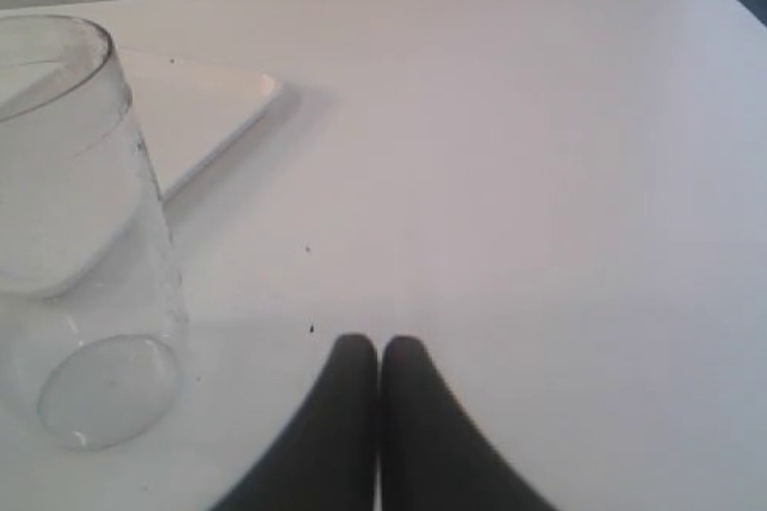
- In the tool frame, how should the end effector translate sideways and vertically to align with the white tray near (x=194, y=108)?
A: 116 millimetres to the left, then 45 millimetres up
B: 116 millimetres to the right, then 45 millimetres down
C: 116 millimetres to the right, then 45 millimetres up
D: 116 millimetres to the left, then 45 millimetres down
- D: 116 millimetres to the left, then 45 millimetres down
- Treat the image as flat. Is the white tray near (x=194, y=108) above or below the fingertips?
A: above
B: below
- A: above
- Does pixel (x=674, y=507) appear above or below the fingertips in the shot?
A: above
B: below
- B: below
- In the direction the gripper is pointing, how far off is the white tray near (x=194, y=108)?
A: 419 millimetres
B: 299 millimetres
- A: 419 millimetres
